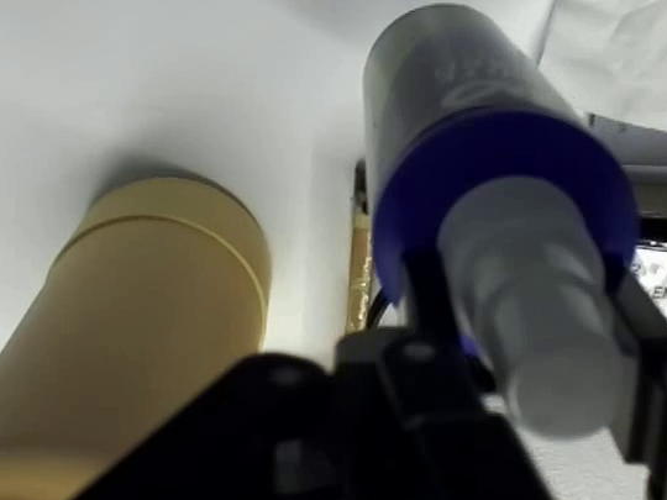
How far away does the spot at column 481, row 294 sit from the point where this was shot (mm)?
154 mm
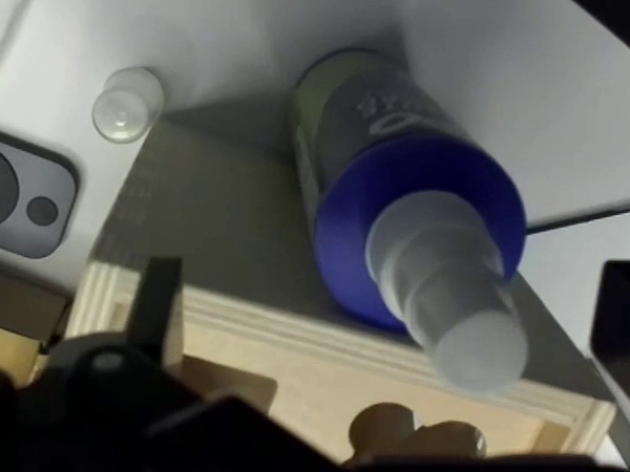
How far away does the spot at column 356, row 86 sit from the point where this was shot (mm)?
257 mm
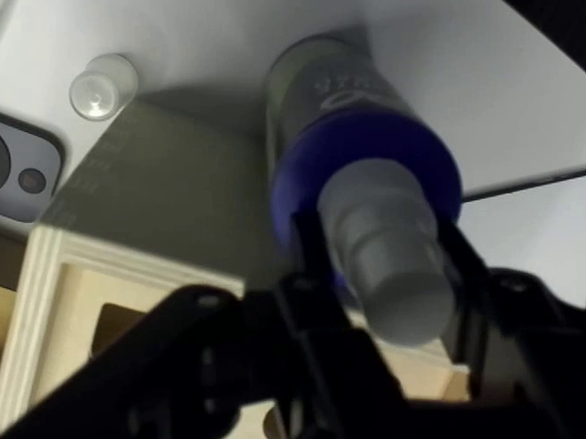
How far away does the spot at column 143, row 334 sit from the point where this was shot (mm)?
109 mm
